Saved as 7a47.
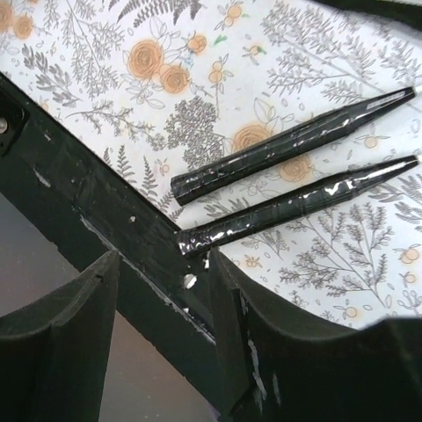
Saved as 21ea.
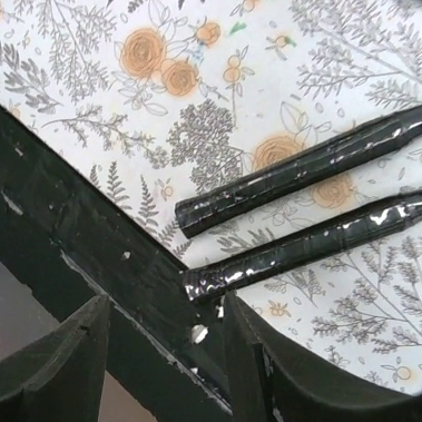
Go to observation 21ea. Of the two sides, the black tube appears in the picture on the right.
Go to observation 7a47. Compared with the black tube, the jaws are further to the left in the image.
